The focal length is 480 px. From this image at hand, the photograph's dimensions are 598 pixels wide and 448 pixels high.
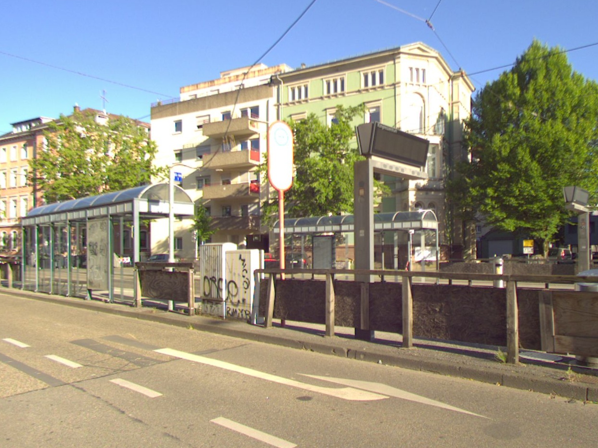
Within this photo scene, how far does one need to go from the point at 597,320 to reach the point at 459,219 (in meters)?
28.9

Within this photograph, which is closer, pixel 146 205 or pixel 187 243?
pixel 146 205

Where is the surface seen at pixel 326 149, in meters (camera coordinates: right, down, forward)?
(1.84, -4.66, 31.11)

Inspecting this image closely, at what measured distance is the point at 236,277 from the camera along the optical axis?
903 centimetres

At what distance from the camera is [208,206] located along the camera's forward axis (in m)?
44.9

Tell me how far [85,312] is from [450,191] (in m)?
25.8

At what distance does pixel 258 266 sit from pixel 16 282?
13594 millimetres

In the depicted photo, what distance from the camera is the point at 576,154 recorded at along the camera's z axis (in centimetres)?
2721

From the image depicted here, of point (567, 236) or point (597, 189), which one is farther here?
point (567, 236)

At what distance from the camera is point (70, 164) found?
138ft

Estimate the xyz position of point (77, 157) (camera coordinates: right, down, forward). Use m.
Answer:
(-18.05, -5.22, 40.84)

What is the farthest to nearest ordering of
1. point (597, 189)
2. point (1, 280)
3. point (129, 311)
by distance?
point (597, 189) → point (1, 280) → point (129, 311)

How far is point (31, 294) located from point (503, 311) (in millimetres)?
15872

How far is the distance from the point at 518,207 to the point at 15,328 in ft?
96.2

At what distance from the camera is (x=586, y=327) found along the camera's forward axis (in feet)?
15.7

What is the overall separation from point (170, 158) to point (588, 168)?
35959 mm

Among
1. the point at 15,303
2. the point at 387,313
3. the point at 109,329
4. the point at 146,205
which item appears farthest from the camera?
the point at 15,303

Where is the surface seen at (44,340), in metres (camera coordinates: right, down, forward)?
(-4.26, 1.92, 8.28)

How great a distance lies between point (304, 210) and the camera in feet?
105

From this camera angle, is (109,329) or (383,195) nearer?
(109,329)

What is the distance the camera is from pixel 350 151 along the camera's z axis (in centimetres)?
3358

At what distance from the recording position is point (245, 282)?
897 cm

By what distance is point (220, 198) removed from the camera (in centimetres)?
4236
